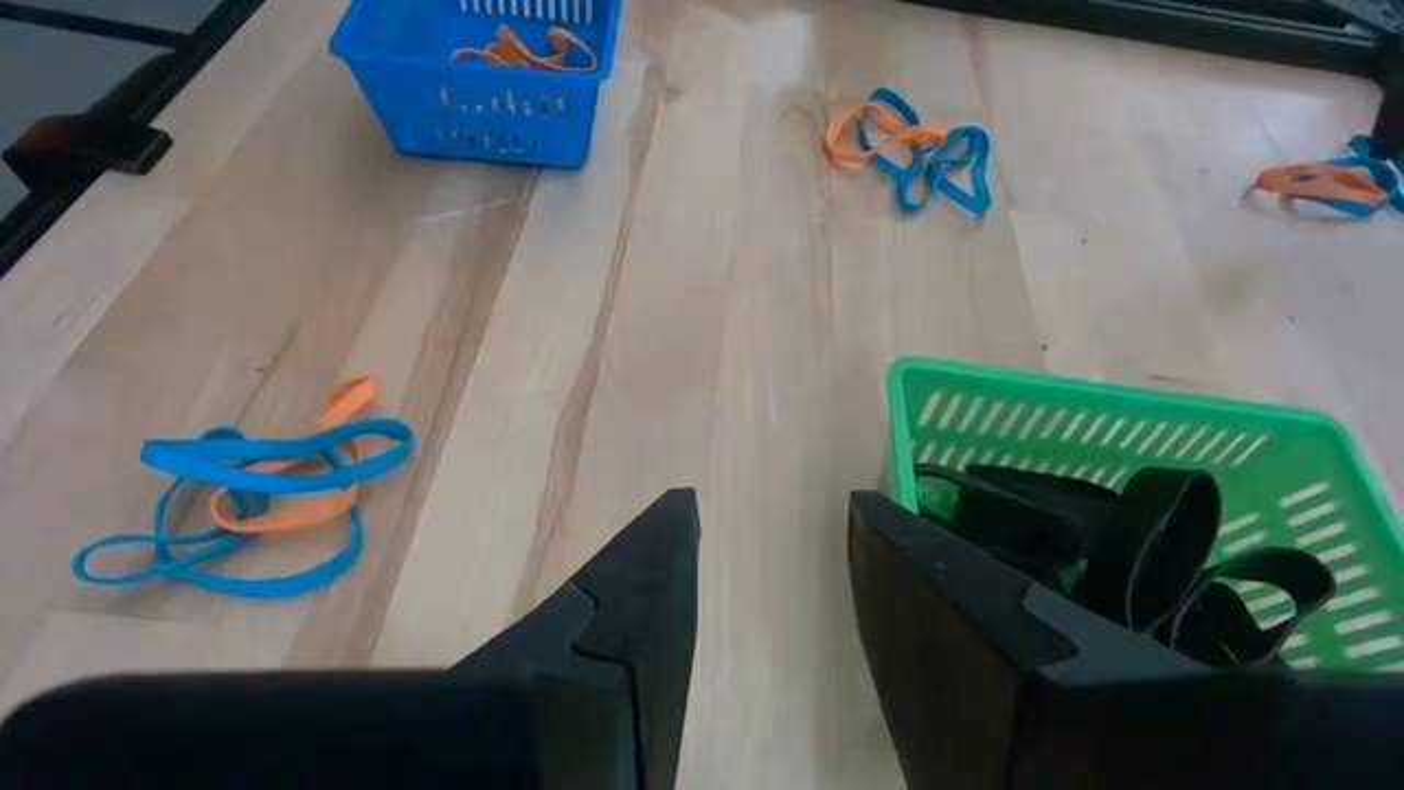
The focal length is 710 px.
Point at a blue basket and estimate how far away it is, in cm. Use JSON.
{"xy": [470, 108], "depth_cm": 30.5}
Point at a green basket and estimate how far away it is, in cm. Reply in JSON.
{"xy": [977, 415], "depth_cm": 23.3}
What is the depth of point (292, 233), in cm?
29.7
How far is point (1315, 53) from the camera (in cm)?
48.7
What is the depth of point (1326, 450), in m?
0.225
